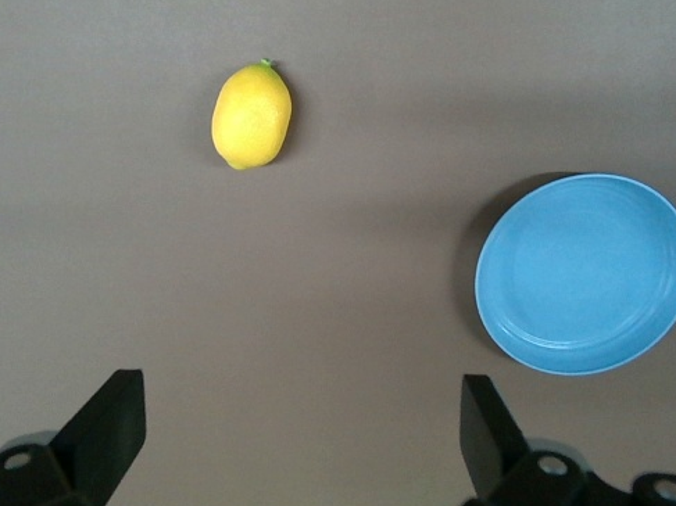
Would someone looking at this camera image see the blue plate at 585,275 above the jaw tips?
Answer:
yes
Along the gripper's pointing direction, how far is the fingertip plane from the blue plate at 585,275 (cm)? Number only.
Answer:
34.3
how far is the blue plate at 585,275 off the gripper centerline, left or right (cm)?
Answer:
24.5 right
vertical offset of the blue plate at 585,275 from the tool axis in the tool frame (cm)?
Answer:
4.2 down
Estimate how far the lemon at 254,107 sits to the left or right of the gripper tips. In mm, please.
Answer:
56 left
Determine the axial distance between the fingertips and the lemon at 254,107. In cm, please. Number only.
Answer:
27.1
